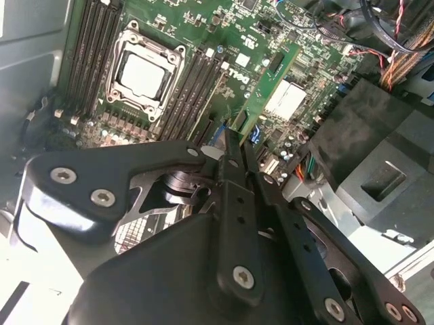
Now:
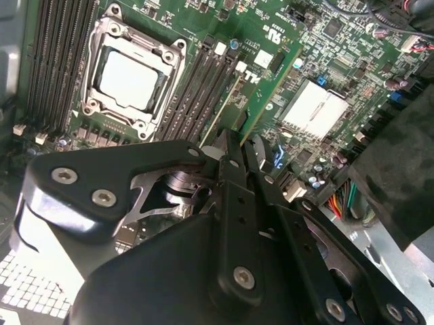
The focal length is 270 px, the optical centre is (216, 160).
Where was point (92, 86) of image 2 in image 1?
[115, 80]
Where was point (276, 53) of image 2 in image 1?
[251, 55]
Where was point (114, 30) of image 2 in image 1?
[133, 39]
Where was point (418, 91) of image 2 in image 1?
[355, 83]
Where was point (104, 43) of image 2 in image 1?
[125, 48]
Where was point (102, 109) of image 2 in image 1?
[121, 97]
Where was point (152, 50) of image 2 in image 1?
[160, 53]
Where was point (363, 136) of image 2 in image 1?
[319, 118]
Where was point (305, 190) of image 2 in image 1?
[278, 161]
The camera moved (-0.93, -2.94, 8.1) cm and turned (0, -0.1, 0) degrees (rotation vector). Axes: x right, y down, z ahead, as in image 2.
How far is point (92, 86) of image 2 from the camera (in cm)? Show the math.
Match in image 1: (115, 80)
Lens distortion: small
With the camera's turn undone = (115, 80) rotated by (0, 0.1, 0) degrees = (116, 80)
Disparity in x = 116 − 92 = 24 px
Pixels from centre = 116 − 216 = -100 px
Depth = (focal length × move right − pixels from centre × move ahead) ÷ disparity = (270 × (-0.93) − (-100) × 8.1) ÷ 24 = (-251.1 − (-810)) ÷ 24 = 558.9 ÷ 24 = 23.3 cm
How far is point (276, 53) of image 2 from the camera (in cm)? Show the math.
Match in image 1: (251, 55)
Lens distortion: small
With the camera's turn undone = (251, 55) rotated by (0, 0.1, 0) degrees = (251, 55)
Disparity in x = 251 − 276 = -25 px
Pixels from centre = 251 − 216 = 35 px
Depth = (focal length × move right − pixels from centre × move ahead) ÷ disparity = (270 × (-0.93) − 35 × 8.1) ÷ (-25) = (-251.1 − 283.5) ÷ (-25) = -534.6 ÷ (-25) = 21.4 cm
